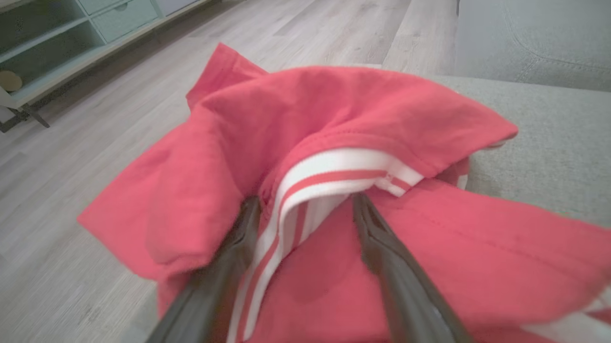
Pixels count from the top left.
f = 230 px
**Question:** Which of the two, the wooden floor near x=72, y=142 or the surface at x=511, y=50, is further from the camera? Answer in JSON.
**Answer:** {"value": "wooden floor near x=72, y=142"}

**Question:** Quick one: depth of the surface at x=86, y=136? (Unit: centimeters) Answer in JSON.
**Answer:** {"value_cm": 102}

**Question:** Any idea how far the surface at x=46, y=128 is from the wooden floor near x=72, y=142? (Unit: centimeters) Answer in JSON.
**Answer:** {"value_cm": 35}

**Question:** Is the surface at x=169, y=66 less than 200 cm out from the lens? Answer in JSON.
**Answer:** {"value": true}

